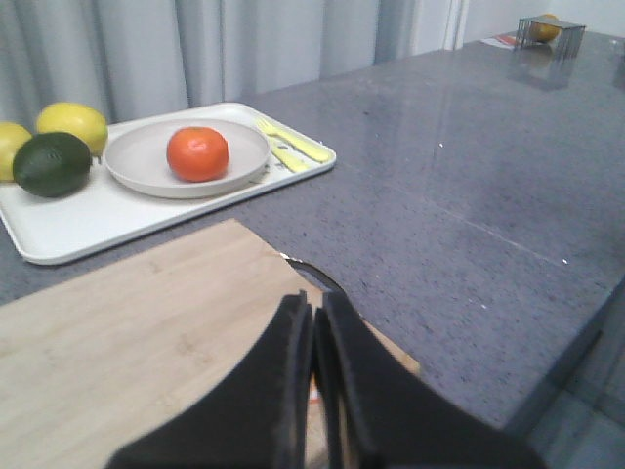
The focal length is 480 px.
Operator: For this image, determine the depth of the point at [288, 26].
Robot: 88.9 centimetres.
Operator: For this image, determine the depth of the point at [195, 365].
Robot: 32.9 centimetres.
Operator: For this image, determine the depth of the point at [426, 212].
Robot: 54.3 centimetres.
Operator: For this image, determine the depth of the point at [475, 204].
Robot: 56.3 centimetres.
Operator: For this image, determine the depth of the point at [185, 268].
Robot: 41.7 centimetres.
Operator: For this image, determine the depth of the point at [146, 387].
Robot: 31.3 centimetres.
